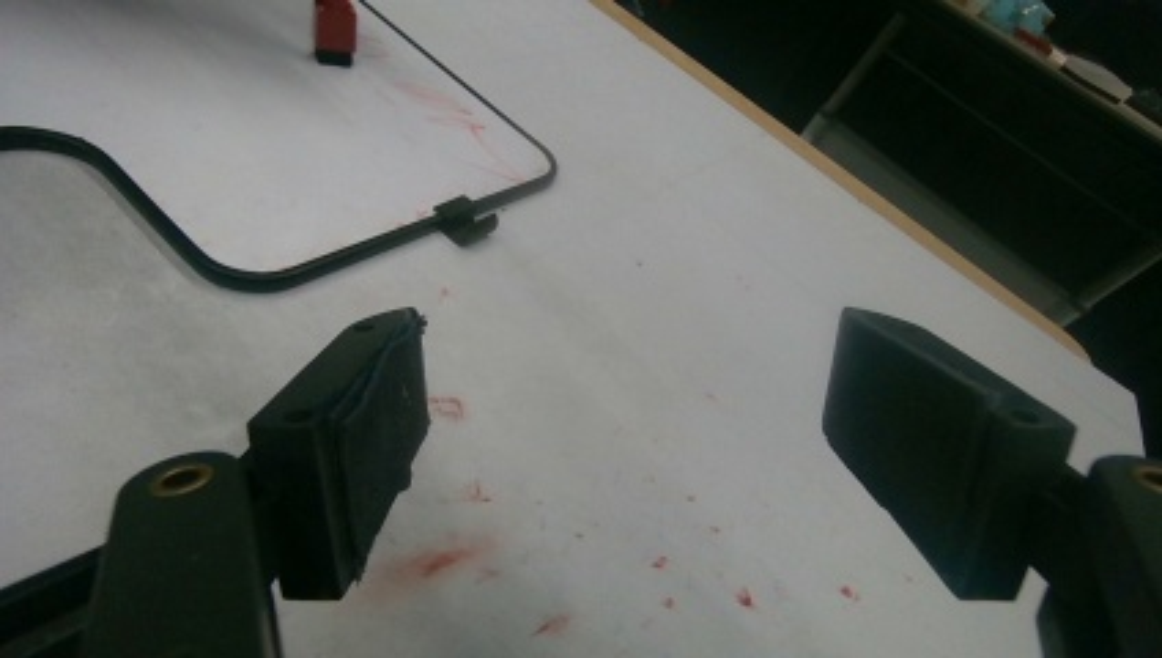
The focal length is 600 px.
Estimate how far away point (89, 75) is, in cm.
19.8
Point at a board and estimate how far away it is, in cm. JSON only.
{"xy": [206, 135], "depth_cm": 20.3}
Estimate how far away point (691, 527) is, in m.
0.182
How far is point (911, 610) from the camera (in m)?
0.197
